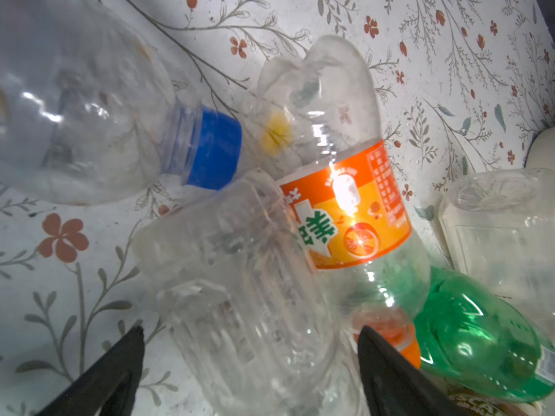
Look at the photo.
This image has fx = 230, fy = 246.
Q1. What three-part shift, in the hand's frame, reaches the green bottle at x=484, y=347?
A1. Right by 126 mm / down by 30 mm / forward by 17 mm.

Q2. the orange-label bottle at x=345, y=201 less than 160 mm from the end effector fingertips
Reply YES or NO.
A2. YES.

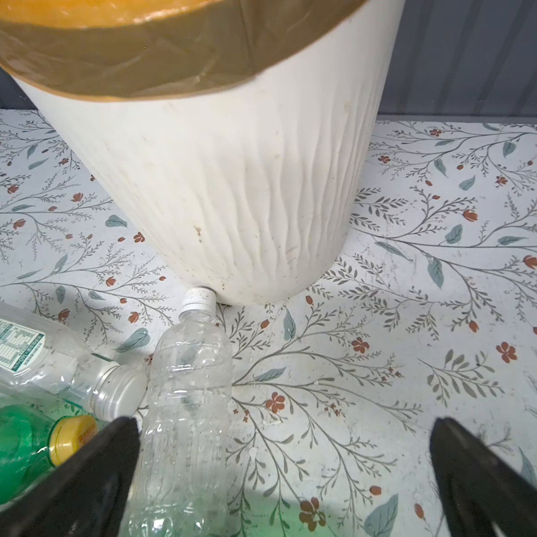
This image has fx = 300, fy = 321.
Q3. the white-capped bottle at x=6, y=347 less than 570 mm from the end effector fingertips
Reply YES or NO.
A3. YES.

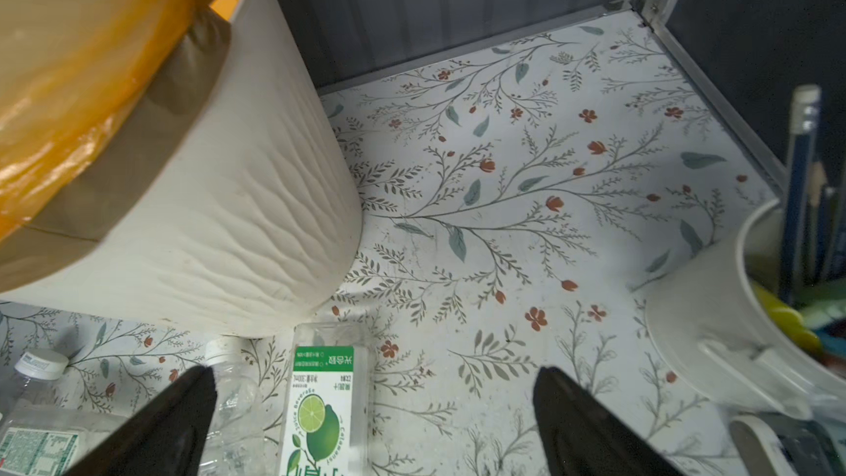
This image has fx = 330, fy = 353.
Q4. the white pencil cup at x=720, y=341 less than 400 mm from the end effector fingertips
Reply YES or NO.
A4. YES.

